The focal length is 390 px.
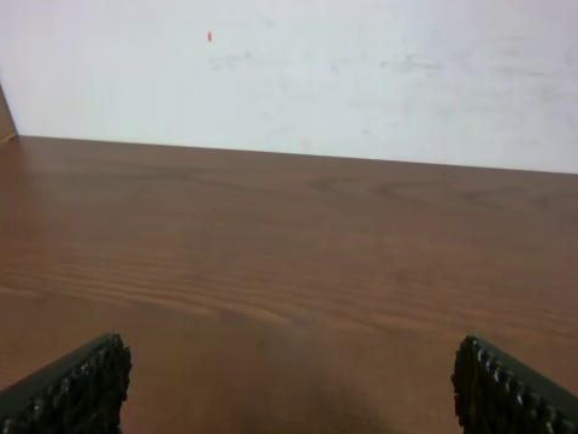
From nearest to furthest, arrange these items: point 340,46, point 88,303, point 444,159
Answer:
point 88,303 → point 340,46 → point 444,159

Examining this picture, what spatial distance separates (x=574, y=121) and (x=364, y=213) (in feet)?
1.144

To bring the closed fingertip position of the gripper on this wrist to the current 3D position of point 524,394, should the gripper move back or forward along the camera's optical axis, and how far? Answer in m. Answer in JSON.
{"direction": "back", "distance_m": 0.028}

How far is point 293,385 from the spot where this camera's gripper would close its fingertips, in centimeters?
19.2

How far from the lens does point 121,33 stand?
0.557m

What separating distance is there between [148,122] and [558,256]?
58.0 centimetres

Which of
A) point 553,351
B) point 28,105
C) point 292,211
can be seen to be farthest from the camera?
point 28,105

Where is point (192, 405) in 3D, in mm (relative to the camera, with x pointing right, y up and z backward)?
(-63, -123, -255)

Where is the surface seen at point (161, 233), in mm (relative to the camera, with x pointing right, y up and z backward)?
(-136, -17, -423)

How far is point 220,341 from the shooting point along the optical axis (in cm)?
30.0

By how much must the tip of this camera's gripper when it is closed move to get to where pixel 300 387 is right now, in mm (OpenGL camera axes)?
(7, -83, -172)

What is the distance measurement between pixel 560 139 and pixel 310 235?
41.5 cm

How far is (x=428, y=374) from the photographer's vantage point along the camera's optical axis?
0.912ft

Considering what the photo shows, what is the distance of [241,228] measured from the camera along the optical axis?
0.435 meters

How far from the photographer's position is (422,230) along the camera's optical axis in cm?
43.7

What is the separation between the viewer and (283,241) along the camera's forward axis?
1.358ft

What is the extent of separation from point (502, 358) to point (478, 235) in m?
0.390

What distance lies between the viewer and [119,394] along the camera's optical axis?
9.3 cm

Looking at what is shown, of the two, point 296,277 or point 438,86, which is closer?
point 296,277

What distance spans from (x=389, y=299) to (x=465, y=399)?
0.259 meters

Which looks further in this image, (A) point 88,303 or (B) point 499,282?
(B) point 499,282

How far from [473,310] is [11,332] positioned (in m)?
0.376

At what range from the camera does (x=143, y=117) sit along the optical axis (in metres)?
0.617

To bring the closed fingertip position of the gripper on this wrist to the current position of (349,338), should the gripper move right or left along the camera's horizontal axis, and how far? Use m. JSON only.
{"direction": "right", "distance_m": 0.047}

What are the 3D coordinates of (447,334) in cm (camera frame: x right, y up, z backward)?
(12.6, -9.4, -30.9)

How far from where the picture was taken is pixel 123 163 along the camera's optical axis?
0.572 m

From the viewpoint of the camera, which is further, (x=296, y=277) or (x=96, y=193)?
(x=96, y=193)
